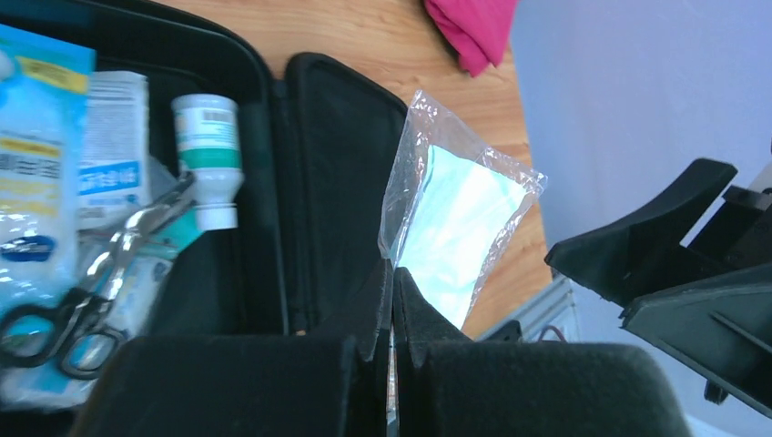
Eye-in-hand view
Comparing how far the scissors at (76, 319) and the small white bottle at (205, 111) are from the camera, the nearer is the scissors.
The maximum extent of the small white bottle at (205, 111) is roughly 99 mm.
